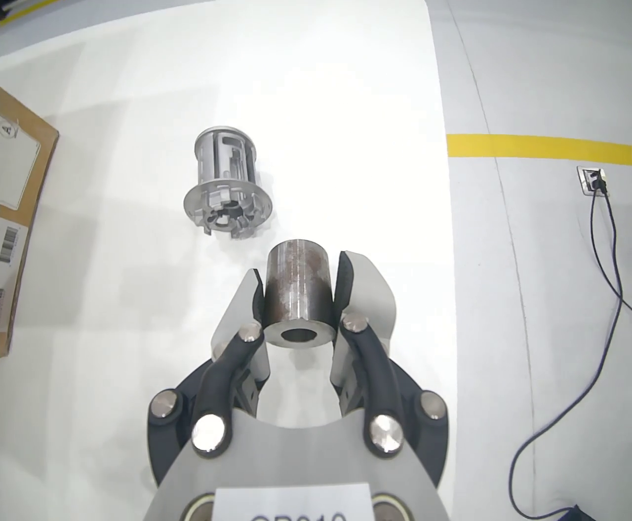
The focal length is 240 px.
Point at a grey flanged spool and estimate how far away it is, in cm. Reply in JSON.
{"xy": [227, 200], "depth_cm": 14.2}
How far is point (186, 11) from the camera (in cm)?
25.5
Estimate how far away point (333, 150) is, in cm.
20.1
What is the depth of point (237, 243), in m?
0.19
